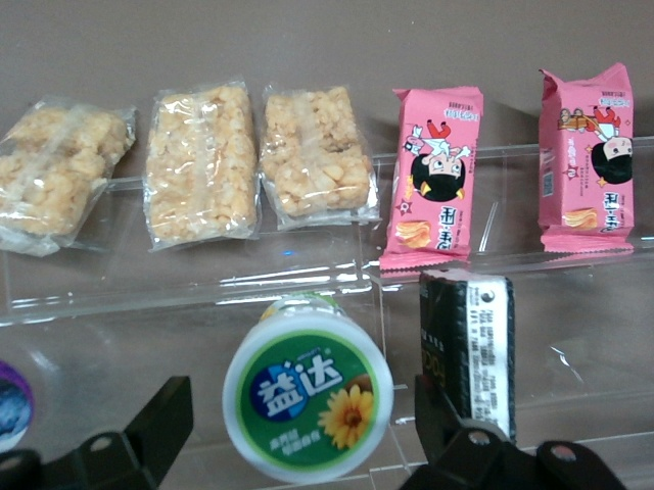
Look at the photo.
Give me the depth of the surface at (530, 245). around 12.0 inches
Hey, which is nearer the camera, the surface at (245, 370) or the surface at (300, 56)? the surface at (245, 370)
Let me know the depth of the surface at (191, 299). around 11.1 inches
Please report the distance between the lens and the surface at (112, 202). around 11.0 inches
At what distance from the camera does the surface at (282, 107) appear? around 10.6 inches
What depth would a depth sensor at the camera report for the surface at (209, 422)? around 10.9 inches
